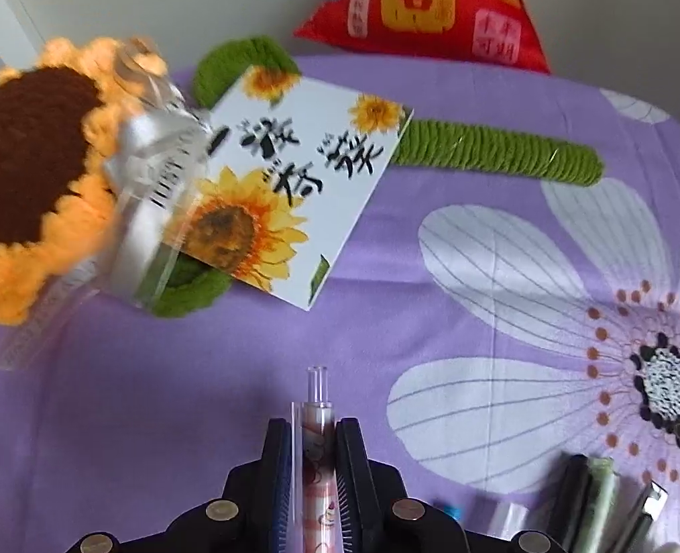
The depth at the green stem near (503,147) is 7.2 inches.
The depth at the crochet sunflower near (7,181) is 5.8 inches.
The depth at the spot at (414,462) is 5.4 inches.
The depth at the spot at (283,260) is 6.1 inches.
